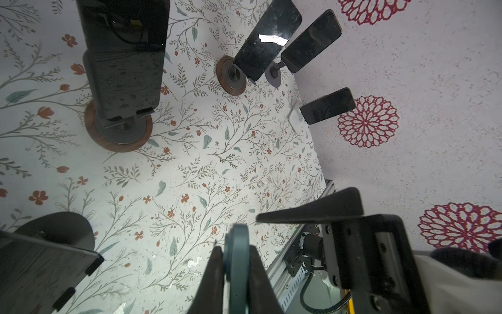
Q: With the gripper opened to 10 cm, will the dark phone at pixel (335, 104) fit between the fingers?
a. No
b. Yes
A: b. Yes
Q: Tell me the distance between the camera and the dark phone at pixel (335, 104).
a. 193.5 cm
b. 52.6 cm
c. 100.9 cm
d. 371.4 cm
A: b. 52.6 cm
